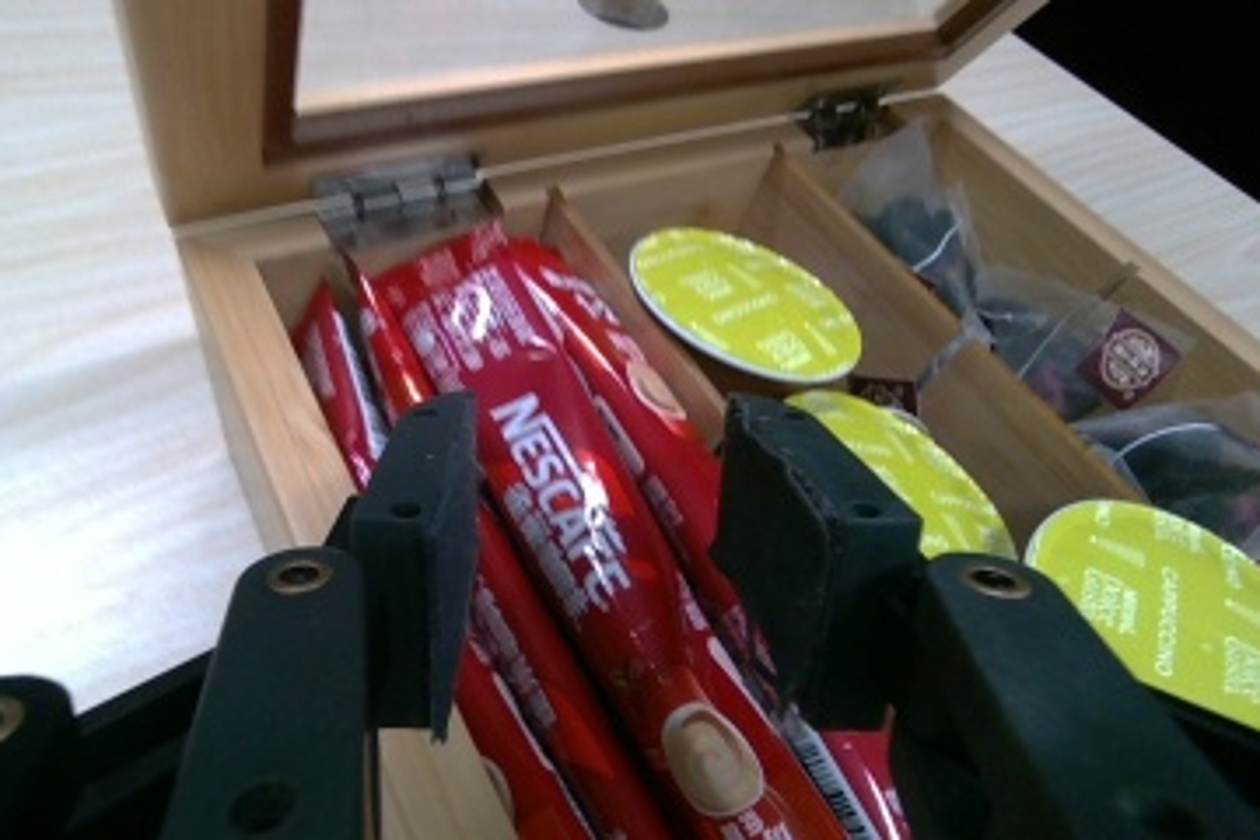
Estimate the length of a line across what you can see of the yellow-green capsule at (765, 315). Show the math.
Actual size ≈ 5.4 cm
Opposite edges: (632, 249), (860, 363)
Apparent size = √((860 − 632)² + (363 − 249)²) = 255 px
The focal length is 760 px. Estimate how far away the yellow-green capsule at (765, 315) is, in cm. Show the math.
Depth = focal length × actual size / apparent size = 760 × 5.4 / 255 = 16.1 cm
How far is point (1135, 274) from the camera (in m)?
0.196
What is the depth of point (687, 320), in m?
0.151
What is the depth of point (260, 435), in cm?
12.3
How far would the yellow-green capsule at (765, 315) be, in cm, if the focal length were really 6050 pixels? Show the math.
Depth = focal length × actual size / apparent size = 6050 × 5.4 / 255 = 128.1 cm
